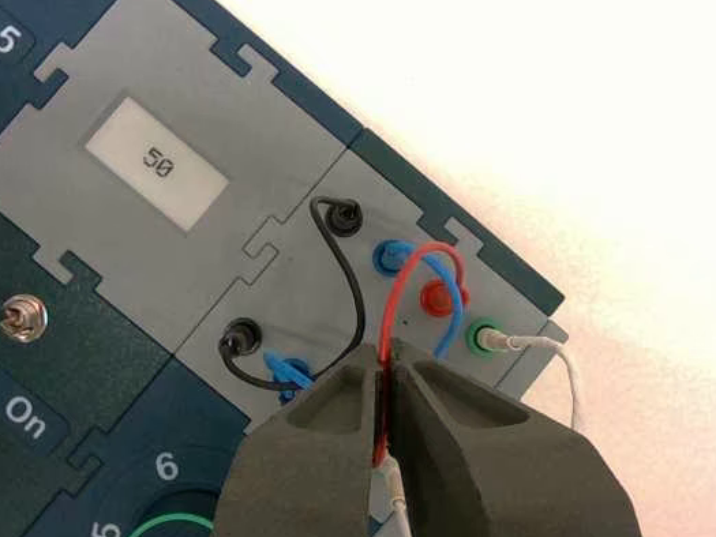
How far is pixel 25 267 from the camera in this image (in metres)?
0.213

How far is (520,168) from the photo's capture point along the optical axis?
0.313 m

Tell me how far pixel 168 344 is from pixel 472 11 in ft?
0.754

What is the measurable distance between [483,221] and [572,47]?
0.108 m

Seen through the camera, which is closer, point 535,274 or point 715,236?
point 535,274

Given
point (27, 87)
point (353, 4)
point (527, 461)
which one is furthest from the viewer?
point (353, 4)

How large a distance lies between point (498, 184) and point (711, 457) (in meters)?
0.195

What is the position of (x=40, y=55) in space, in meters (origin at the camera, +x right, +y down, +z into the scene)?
(-0.119, -0.080, 0.212)

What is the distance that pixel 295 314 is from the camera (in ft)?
0.722

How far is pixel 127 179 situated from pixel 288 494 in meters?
0.175

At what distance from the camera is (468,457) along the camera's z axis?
0.080 metres

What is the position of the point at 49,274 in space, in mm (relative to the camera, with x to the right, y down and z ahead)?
(-116, 2, 214)

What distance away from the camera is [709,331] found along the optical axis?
1.073ft

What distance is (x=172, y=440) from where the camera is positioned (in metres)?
0.218

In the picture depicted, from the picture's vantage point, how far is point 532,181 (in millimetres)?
315

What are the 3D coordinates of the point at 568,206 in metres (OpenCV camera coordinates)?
(0.114, -0.034, 0.318)

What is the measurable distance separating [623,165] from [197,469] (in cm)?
26.6

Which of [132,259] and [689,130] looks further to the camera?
[689,130]

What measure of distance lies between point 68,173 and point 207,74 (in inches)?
2.53

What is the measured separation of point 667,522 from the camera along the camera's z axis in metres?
0.326

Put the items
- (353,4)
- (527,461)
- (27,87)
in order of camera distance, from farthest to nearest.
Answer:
(353,4) → (27,87) → (527,461)

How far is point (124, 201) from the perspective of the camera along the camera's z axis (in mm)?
216

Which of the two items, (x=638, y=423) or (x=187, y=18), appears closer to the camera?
(x=187, y=18)
